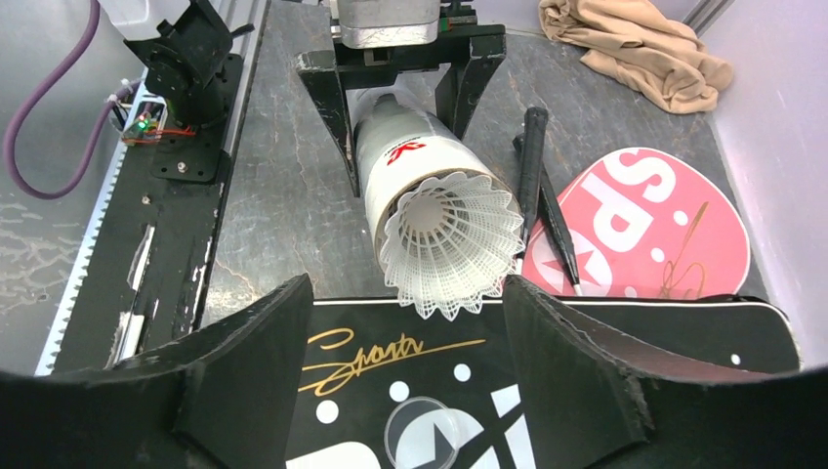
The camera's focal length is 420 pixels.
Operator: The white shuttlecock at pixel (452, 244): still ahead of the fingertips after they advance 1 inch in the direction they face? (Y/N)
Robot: Y
